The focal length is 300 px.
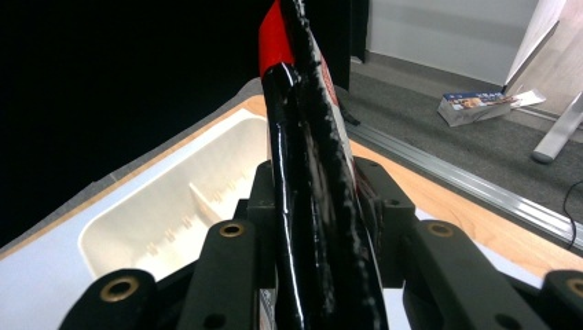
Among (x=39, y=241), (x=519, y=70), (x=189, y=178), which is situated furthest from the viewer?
(x=519, y=70)

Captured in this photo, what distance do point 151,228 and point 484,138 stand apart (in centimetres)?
135.6

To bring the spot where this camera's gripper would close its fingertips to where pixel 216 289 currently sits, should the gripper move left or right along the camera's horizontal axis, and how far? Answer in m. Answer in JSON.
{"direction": "left", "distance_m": 0.022}

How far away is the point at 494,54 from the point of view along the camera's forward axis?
4.328 feet

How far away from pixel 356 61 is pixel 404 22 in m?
0.379

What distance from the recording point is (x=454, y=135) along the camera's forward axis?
4.263 feet

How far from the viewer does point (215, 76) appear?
1.484 metres

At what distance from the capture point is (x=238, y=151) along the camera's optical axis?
1.297ft

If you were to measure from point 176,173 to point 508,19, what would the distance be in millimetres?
1464

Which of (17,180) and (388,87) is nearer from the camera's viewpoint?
(17,180)

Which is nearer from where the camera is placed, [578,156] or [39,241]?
[39,241]

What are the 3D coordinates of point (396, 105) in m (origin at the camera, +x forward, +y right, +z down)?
(1.496, 0.530, -0.298)

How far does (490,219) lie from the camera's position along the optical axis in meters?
0.353

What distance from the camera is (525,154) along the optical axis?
1171 millimetres

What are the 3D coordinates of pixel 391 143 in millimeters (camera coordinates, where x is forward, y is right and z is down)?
(1321, 443, -93)

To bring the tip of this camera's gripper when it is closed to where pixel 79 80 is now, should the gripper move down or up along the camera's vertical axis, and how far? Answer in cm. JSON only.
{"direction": "up", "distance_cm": 31.4}

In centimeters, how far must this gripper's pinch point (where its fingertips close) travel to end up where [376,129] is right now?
135.2

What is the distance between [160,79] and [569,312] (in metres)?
1.440

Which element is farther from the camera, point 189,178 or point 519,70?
point 519,70

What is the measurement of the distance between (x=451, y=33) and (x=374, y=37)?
431mm

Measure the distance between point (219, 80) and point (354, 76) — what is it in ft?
2.523

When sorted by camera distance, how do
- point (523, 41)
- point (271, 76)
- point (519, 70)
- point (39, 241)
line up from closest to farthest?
point (271, 76)
point (39, 241)
point (523, 41)
point (519, 70)

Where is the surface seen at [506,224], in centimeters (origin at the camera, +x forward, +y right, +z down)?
(34.5, 25.1, 7.0)

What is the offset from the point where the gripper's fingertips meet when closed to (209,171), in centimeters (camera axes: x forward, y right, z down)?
(25.9, -11.0, 0.2)

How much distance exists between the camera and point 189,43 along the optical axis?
1305 millimetres

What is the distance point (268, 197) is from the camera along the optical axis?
82 mm

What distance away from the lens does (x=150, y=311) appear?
5.6 cm
